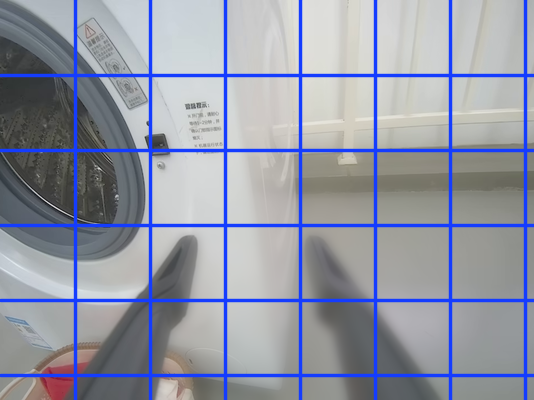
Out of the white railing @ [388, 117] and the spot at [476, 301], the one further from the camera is the white railing @ [388, 117].
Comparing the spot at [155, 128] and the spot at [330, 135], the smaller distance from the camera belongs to the spot at [155, 128].
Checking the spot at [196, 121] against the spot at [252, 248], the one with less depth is the spot at [196, 121].
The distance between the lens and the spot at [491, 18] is nine hundred forty millimetres.
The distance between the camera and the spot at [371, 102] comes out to one thousand one hundred three millimetres.
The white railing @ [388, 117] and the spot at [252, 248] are nine hundred eighty-one millimetres apart.
